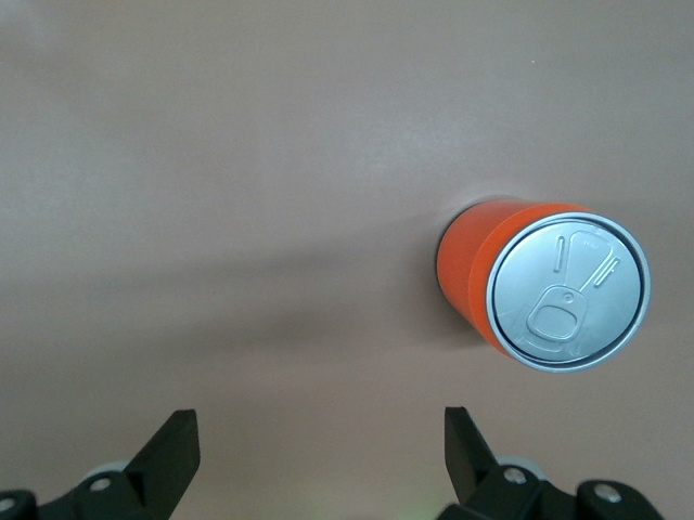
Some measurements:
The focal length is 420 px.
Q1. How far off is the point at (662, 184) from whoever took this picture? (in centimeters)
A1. 59.2

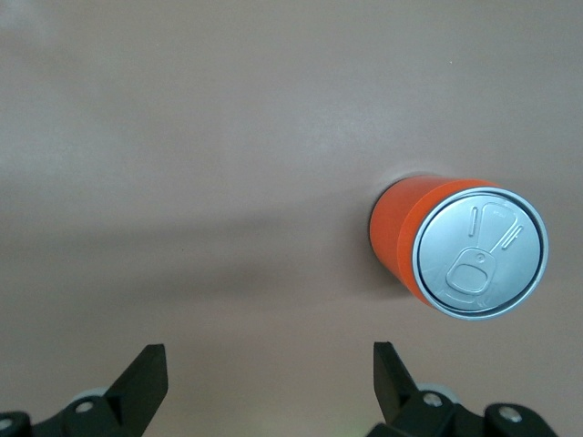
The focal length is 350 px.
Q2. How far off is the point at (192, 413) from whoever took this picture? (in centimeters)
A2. 67.4

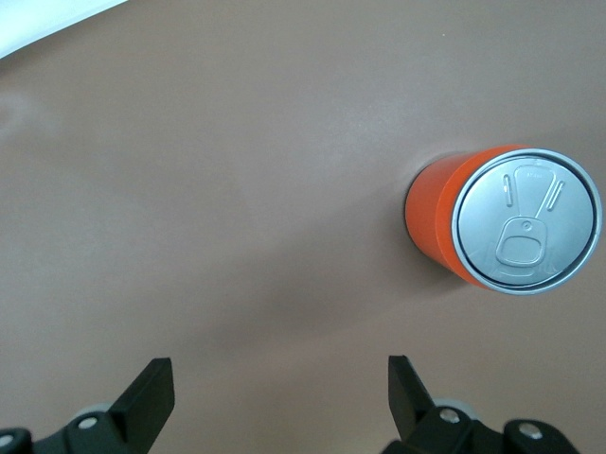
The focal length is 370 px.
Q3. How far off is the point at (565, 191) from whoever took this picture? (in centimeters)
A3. 39.9

